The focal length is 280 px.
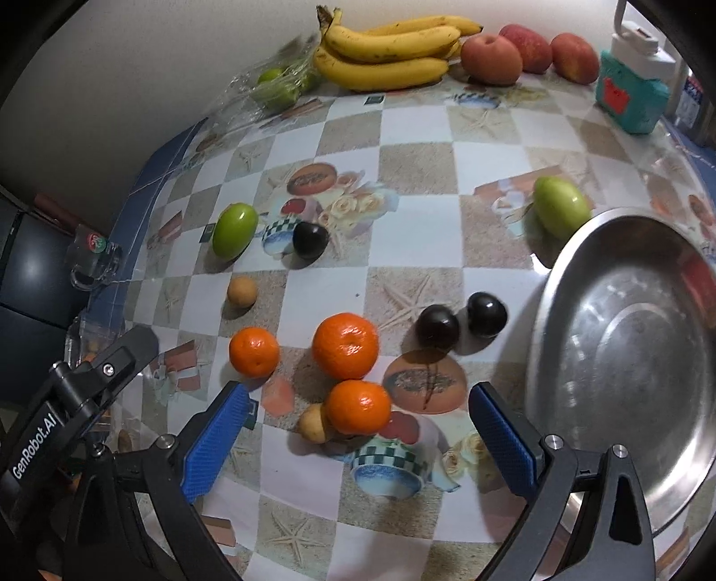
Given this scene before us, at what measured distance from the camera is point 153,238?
1.073 feet

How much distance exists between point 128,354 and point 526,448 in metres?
0.155

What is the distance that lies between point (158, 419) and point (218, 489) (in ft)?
0.377

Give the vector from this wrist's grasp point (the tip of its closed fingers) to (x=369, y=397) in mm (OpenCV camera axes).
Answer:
(6, 11, 12)

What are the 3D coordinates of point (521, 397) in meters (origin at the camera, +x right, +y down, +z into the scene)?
(0.101, 0.055, 0.140)

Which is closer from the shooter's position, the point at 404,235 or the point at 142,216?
the point at 404,235

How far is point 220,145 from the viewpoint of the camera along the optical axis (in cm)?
33.4

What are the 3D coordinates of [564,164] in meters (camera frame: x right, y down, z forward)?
(0.181, -0.125, 0.163)

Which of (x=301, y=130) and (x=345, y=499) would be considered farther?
(x=301, y=130)

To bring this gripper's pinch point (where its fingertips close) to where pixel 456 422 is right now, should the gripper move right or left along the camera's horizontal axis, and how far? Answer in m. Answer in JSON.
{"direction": "right", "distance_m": 0.059}

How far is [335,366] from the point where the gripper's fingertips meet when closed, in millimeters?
25

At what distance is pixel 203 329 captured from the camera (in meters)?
0.236

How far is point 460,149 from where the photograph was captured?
0.199 meters

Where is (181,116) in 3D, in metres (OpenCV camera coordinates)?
(-0.399, -0.437, 0.415)

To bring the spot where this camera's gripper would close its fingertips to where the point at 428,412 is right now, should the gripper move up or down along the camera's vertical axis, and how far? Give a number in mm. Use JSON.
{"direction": "down", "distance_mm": 28}

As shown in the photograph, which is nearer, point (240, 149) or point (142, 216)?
point (240, 149)

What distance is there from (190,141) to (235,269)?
404 mm

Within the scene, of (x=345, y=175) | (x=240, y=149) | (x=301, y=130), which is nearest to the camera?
(x=345, y=175)

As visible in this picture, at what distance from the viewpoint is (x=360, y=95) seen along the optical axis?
0.867 feet

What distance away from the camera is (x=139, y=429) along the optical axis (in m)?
0.238

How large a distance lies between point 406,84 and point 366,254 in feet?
0.744

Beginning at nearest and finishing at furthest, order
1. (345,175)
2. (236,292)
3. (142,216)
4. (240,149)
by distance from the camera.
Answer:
1. (236,292)
2. (345,175)
3. (240,149)
4. (142,216)

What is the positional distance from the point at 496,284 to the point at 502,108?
0.661ft

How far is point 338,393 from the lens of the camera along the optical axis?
0.145m

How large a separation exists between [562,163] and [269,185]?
0.944 feet

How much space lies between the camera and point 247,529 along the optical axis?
164mm

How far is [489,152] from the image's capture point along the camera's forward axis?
0.620 ft
